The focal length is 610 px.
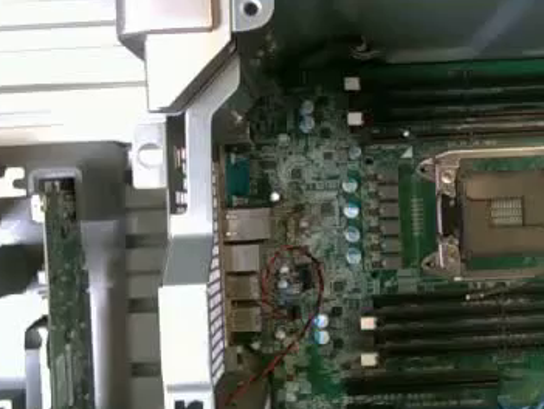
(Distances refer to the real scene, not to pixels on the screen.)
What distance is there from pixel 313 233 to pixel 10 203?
0.617 ft

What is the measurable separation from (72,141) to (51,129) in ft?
0.052

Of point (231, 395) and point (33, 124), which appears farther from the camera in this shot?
point (33, 124)

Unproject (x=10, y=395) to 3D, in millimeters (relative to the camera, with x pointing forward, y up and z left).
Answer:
(372, -112, 153)

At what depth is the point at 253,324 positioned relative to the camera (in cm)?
34.9

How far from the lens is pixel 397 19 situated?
0.271 meters

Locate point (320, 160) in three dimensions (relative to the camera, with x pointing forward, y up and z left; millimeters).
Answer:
(363, 27, -29)

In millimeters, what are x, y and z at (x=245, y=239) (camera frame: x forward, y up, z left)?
(336, -19, 14)

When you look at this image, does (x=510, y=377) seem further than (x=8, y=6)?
No

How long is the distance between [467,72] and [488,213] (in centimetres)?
8.5

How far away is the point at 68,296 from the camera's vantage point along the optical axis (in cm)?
33.4

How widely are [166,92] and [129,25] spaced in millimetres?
27

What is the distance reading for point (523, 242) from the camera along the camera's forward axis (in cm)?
35.0

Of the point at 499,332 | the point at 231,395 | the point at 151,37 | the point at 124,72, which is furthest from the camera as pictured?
the point at 124,72

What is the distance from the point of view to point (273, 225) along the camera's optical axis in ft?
1.193

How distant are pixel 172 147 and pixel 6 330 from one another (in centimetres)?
22.0

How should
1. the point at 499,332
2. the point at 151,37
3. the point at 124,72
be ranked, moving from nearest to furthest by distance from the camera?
the point at 151,37 < the point at 499,332 < the point at 124,72

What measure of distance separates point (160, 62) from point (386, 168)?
0.176 meters

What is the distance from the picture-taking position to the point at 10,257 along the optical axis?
1.210 feet

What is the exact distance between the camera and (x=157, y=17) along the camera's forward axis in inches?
8.55

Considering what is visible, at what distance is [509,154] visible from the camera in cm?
35.3

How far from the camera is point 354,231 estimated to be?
1.165 ft
